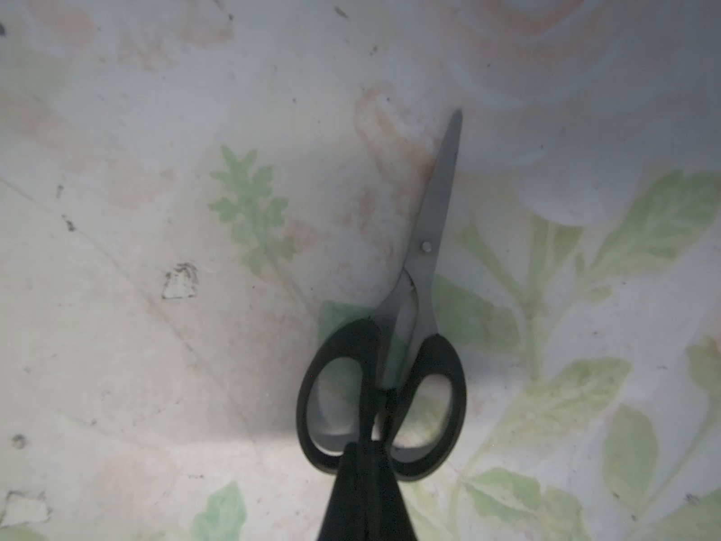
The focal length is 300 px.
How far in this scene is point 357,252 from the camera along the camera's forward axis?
0.325ft

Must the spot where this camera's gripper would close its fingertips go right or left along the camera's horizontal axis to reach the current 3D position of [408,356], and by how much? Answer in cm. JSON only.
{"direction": "right", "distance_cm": 1.8}

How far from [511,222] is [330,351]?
73 mm

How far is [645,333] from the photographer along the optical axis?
11.8cm

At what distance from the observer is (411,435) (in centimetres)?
11.2

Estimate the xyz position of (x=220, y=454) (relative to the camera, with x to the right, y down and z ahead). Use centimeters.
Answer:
(-5.0, 6.0, 10.5)

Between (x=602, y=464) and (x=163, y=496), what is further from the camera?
(x=602, y=464)

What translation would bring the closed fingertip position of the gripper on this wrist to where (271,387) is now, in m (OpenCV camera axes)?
(-0.029, -0.015, 0.009)

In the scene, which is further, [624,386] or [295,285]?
[624,386]

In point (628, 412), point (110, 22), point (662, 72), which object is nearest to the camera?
point (110, 22)

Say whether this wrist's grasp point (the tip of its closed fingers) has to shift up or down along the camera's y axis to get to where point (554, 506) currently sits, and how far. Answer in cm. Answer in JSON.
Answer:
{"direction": "down", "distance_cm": 4.0}

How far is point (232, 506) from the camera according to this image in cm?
10.8

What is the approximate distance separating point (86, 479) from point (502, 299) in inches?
6.09

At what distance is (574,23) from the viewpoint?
9.6 cm

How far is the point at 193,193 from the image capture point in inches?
3.54

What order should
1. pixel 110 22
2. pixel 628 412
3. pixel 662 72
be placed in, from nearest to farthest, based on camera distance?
pixel 110 22
pixel 662 72
pixel 628 412

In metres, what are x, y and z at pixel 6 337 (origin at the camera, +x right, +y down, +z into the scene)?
(-0.108, 0.019, 0.090)

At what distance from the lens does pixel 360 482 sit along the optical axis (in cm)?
7.3

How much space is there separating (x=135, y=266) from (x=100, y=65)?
0.051 meters

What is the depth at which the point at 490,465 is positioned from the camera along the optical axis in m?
0.119

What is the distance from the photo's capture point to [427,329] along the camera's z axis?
0.346 ft

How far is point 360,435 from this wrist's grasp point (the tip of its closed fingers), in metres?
0.010

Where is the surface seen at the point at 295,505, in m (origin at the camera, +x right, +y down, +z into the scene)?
(-0.024, 0.082, 0.112)

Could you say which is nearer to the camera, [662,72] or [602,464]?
[662,72]

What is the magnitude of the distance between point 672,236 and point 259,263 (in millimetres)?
146

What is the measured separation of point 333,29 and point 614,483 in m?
0.193

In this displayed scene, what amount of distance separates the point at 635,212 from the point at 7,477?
230 mm
